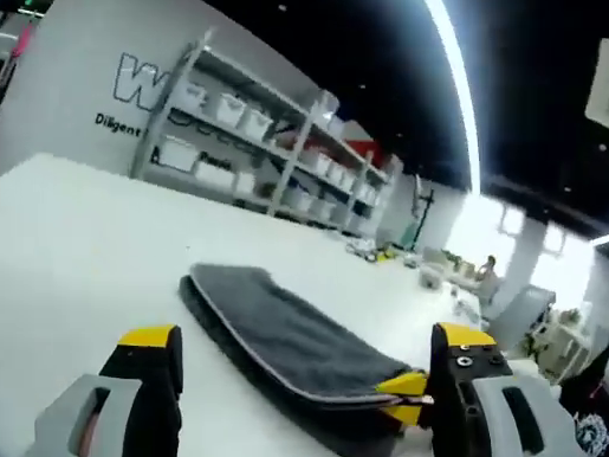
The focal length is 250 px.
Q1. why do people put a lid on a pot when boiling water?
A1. The lid traps heat and steam, so the water boils faster.

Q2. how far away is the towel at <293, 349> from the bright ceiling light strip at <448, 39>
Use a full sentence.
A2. A straight line from the bright ceiling light strip at <448, 39> to the towel at <293, 349> would be 229.3 cm long.

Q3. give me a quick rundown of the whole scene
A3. A gripper with yellow-tipped fingers is at a white table, with a folded dark grey cloth at its right finger. Behind the table are metal shelves full of white bins against a wall with lettering on it. Further back on the right, someone is sitting near bright windows under a dark ceiling.

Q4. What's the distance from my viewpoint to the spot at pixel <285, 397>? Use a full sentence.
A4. The spot at pixel <285, 397> has a depth from the camera of 20.9 cm.

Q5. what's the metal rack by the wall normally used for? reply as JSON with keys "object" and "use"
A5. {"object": "metal rack", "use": "storing bins and other items on shelves"}

